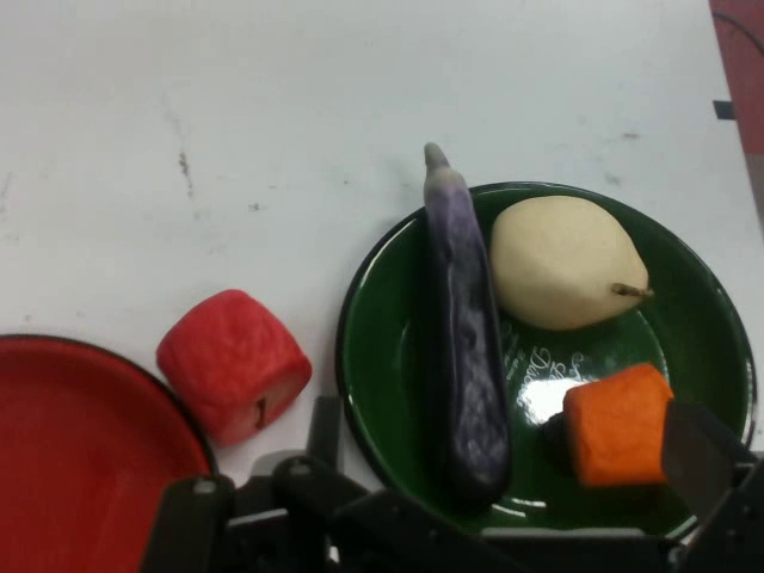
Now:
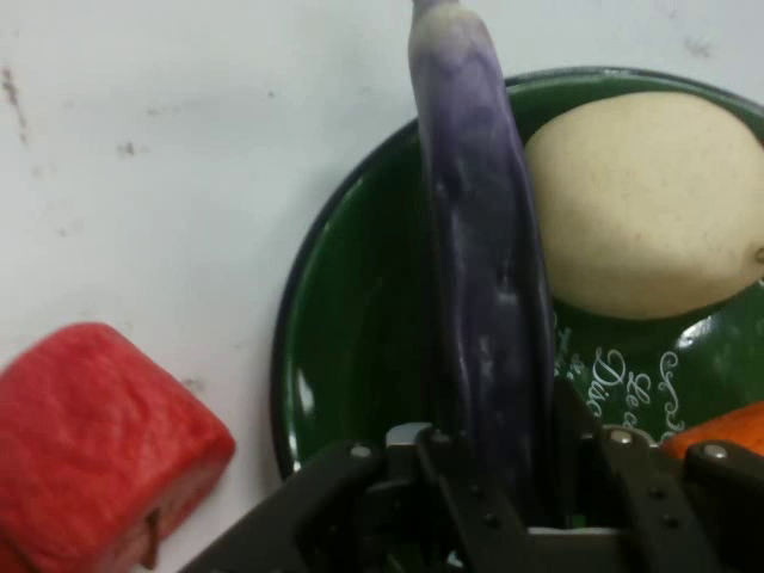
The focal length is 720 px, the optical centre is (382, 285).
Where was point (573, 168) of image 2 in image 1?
[518, 230]
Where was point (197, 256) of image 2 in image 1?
[291, 272]
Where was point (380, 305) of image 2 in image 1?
[402, 307]
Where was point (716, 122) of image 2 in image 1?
[600, 212]
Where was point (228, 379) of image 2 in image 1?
[304, 345]
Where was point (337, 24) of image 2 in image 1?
[389, 145]
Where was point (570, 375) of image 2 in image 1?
[516, 360]
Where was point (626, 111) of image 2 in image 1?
[550, 203]
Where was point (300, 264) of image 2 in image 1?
[358, 275]
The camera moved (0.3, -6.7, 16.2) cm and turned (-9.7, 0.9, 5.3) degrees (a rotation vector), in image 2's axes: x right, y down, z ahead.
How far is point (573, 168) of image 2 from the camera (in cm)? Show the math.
Same point in image 1: (518, 230)
Lens distortion: small
Without the rotation = (518, 230) rotated by (9.7, -0.9, -5.3) degrees = (499, 93)
Shift in y = 93 - 168 = -75 px
Pixels from centre = 93 - 285 = -192 px
Depth = (focal length * move down - pixels from centre * move ahead) / shift = (720 * (-6.7) - (-192) * 16.2) / (-75) = (-4824 - (-3110.4)) / (-75) = -1713.6 / (-75) = 22.8 cm
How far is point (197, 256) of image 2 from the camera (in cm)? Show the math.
Same point in image 1: (291, 272)
Lens distortion: small
Without the rotation = (291, 272) rotated by (9.7, -0.9, -5.3) degrees = (271, 158)
Shift in y = 158 - 256 = -98 px
Pixels from centre = 158 - 285 = -127 px
Depth = (focal length * move down - pixels from centre * move ahead) / shift = (720 * (-6.7) - (-127) * 16.2) / (-98) = (-4824 - (-2057.4)) / (-98) = -2766.6 / (-98) = 28.2 cm
